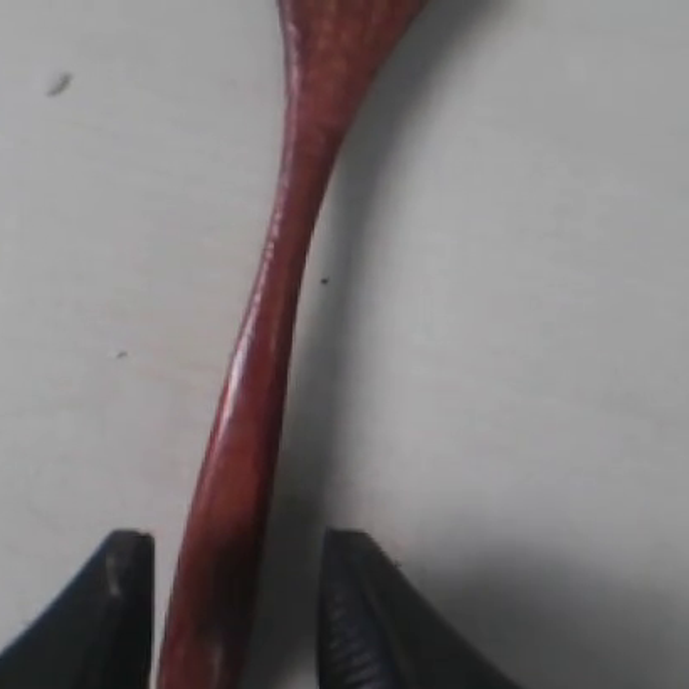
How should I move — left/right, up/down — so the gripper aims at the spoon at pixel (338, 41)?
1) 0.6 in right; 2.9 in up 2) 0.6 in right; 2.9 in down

1) 0.6 in right; 2.9 in up

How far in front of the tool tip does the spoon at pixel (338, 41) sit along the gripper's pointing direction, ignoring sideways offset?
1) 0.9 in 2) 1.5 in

2) 1.5 in

